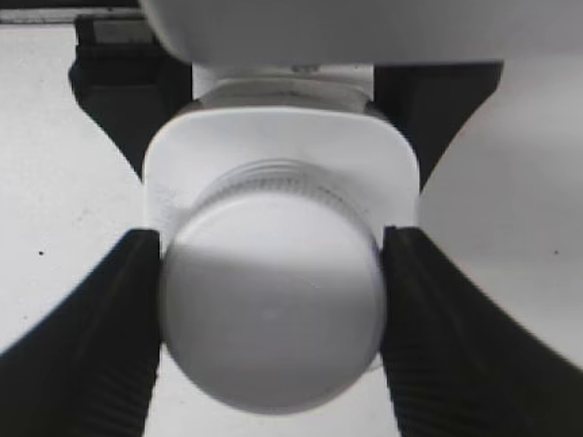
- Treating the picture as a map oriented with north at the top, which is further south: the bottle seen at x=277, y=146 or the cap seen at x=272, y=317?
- The cap.
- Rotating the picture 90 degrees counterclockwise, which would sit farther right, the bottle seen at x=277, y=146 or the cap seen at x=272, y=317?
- The cap.
